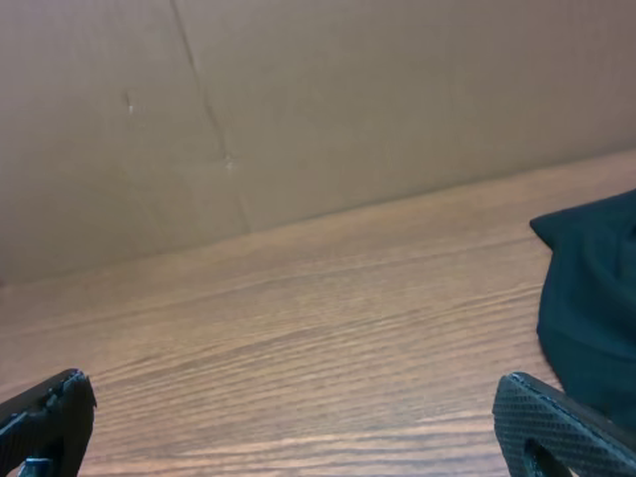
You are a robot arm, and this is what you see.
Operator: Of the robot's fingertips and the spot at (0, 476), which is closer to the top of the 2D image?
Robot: the robot's fingertips
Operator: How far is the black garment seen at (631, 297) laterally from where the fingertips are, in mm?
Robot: right by 247
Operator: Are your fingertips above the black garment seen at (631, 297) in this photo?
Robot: no
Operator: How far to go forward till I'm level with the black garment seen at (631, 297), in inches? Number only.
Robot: 7.7
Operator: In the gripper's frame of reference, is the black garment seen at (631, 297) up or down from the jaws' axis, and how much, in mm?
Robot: down by 99
